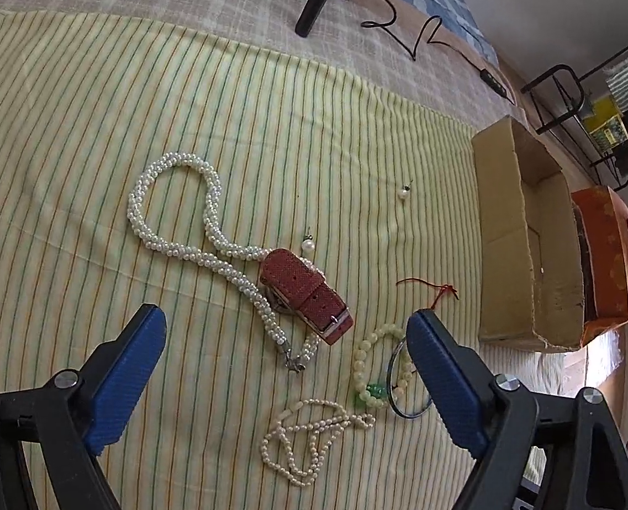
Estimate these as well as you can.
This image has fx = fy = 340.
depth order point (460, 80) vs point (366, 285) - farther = point (460, 80)
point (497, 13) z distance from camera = 1294 mm
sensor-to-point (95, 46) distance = 176 mm
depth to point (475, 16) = 1353 mm
